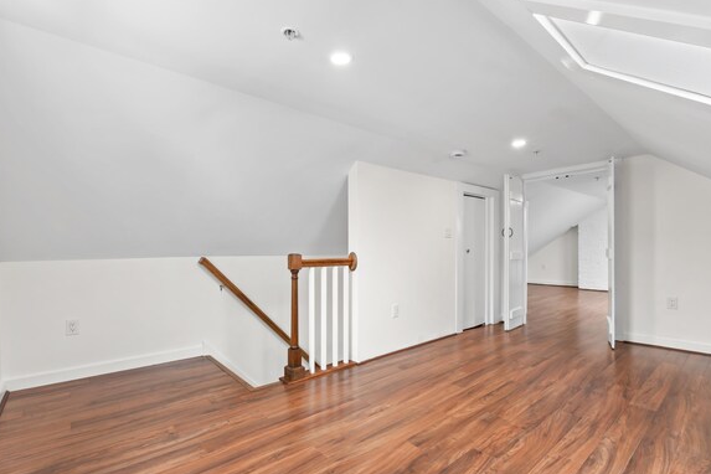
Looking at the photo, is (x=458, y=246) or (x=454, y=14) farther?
(x=458, y=246)

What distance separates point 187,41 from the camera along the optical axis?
1.64 metres

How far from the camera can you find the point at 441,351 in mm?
3402

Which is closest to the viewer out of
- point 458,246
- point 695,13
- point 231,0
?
point 695,13

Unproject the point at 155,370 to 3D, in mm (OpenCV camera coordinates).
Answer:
(-1691, 1130, 2881)

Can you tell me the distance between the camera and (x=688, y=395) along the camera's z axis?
96.2 inches

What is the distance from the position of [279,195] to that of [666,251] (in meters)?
3.96

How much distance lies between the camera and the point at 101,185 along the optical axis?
225cm

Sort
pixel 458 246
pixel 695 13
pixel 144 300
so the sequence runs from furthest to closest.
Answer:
pixel 458 246
pixel 144 300
pixel 695 13

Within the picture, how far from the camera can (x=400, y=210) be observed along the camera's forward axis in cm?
343

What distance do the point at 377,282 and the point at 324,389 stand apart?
109cm

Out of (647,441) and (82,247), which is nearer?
(647,441)

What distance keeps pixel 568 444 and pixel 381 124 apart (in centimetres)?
231

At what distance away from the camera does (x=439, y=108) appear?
8.00 ft

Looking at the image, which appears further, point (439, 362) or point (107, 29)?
point (439, 362)

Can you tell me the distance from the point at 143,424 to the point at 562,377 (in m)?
2.96

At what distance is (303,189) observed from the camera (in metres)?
3.04

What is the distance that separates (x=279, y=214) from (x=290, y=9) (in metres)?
1.90

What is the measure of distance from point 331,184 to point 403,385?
1.77 metres

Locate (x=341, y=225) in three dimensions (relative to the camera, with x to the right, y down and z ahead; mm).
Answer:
(-149, -120, 3706)

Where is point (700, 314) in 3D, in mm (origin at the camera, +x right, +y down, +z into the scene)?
(3383, 767, 3476)

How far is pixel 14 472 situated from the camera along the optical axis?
5.06ft

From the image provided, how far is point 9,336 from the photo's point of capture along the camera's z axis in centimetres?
244
